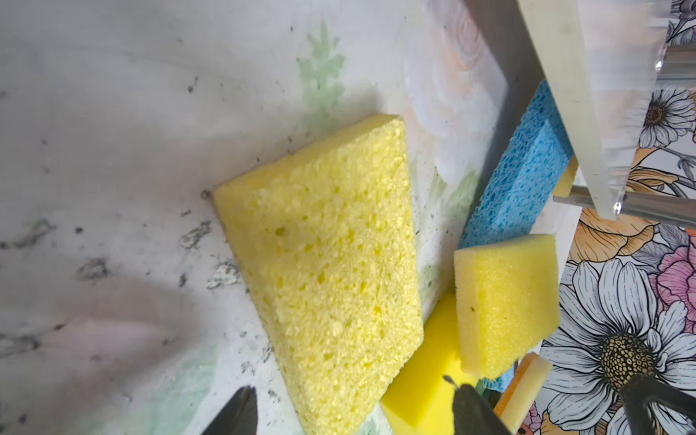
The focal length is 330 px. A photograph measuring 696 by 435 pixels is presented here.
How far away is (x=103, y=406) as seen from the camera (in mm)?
90

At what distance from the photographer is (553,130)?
0.222 metres

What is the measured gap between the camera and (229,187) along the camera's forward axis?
96 millimetres

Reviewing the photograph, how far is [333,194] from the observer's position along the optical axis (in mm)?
113

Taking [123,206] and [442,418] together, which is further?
[442,418]

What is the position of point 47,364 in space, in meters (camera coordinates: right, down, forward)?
(-0.070, 0.032, 0.080)

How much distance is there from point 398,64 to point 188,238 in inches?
4.26

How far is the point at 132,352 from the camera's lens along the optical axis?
9.3 centimetres

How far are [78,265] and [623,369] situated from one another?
80.0cm

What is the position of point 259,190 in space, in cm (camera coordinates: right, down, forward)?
(-2.4, -0.7, 9.3)

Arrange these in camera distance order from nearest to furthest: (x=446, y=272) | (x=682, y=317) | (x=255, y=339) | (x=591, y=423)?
1. (x=255, y=339)
2. (x=446, y=272)
3. (x=682, y=317)
4. (x=591, y=423)

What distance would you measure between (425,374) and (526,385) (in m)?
0.163

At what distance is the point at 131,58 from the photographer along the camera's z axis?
0.079 m

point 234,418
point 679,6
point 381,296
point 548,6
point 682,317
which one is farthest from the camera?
point 682,317

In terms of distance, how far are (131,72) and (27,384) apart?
7.1cm

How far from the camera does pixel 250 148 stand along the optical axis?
0.106 m

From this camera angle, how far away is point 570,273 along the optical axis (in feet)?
2.195

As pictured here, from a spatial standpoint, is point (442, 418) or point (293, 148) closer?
point (293, 148)

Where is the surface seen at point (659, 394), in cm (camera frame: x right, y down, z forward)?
(16.6, 8.8, 17.1)

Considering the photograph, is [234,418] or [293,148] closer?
[234,418]

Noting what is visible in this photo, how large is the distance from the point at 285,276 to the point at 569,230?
1.984ft

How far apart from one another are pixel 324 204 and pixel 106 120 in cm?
6.0

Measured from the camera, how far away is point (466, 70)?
0.619 feet
